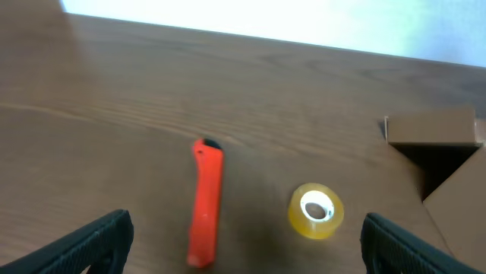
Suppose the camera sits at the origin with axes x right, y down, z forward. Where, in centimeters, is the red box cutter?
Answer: [-4.6, 1.4, 30.2]
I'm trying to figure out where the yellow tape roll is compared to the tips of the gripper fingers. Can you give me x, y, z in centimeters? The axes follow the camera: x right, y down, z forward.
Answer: [7.7, 2.9, 17.3]
